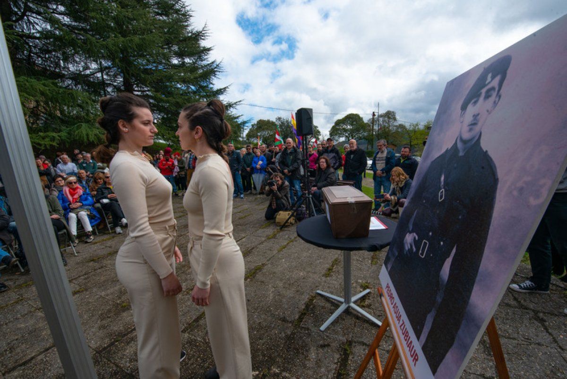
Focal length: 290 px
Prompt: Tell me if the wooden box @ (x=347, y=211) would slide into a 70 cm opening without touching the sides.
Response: Yes

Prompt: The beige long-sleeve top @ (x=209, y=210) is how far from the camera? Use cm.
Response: About 124.9 cm from the camera.

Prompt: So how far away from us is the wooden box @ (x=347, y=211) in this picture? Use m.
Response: Its depth is about 1.768 m.

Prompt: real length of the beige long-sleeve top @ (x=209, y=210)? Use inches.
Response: That's around 22.7 in.

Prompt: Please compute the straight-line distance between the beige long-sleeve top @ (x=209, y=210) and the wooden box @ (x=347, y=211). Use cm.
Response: 87.7 cm or so.

